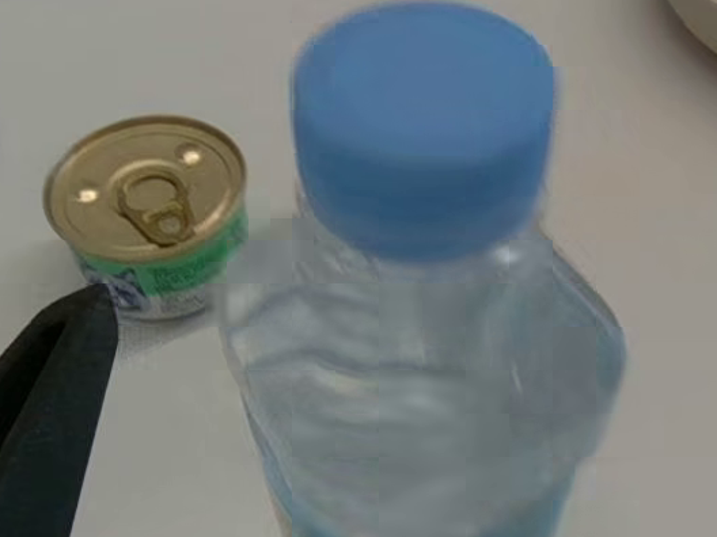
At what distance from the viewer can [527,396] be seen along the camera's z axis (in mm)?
127

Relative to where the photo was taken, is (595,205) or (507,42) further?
(595,205)

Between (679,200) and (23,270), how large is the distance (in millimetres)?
249

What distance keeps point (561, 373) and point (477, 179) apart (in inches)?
1.66

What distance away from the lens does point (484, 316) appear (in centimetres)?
12.0

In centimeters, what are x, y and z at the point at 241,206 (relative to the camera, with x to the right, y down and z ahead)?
(-3.9, -2.0, 30.2)

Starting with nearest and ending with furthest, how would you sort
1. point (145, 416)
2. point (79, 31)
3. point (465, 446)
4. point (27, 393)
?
1. point (27, 393)
2. point (465, 446)
3. point (145, 416)
4. point (79, 31)

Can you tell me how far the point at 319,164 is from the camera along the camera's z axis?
105 mm

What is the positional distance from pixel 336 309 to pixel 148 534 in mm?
164

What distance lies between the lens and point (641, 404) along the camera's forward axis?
28.0cm

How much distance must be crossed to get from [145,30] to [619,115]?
0.722 feet

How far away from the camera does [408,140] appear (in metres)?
0.101

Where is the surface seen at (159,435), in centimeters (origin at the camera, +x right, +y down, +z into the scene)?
(-6.3, 5.4, 27.8)

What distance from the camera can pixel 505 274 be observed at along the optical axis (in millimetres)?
118

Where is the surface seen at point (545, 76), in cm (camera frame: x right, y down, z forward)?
(2.3, -2.3, 10.8)

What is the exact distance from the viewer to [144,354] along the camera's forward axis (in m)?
0.299

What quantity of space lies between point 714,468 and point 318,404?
0.605 feet

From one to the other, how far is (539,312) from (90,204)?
8.20 inches

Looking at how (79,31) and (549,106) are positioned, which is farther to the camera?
(79,31)

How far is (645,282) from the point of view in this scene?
1.029 ft

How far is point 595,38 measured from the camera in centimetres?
41.1

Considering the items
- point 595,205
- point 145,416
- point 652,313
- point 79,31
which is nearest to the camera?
point 145,416

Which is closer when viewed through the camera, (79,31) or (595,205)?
(595,205)
